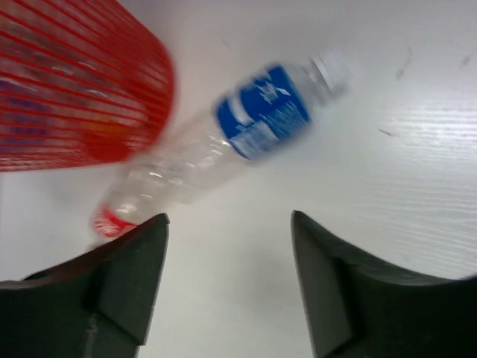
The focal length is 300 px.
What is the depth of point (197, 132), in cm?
32.7
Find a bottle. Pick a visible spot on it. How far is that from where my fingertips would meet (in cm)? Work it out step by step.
Where the fingertips would meet: pixel (229, 219), depth: about 14.9 cm
Bottle: pixel (270, 107), depth: about 22.5 cm
Forward = object depth - fingertip depth = 22.5 - 14.9 = 7.6 cm
Right of the fingertips: about 2.9 cm
Down from the fingertips: about -7.5 cm
Distance = sqrt(forward^2 + right^2 + down^2) = sqrt(7.6^2 + 2.9^2 + (-7.5)^2) = 11.1 cm
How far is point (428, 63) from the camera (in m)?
0.23
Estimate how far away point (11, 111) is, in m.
0.20
